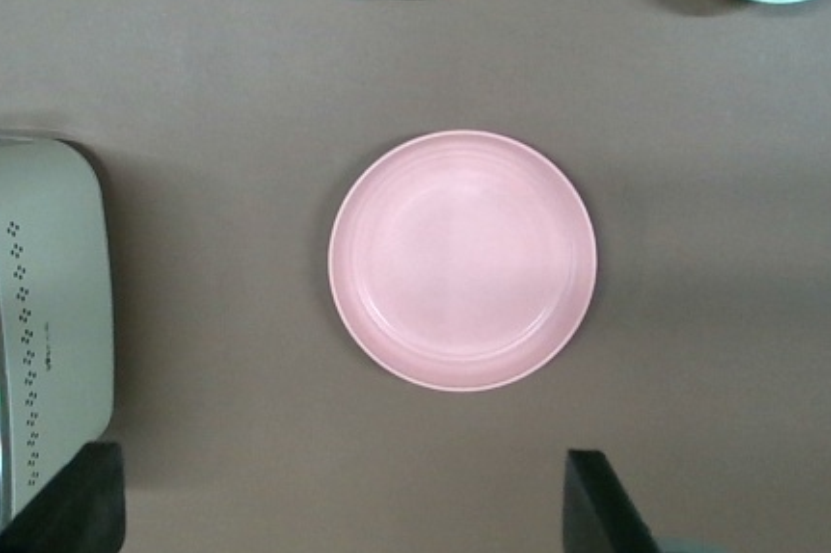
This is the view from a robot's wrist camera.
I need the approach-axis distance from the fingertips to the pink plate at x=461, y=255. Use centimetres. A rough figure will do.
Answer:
41
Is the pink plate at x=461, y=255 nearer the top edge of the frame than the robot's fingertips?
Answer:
yes
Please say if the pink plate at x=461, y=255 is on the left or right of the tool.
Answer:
right
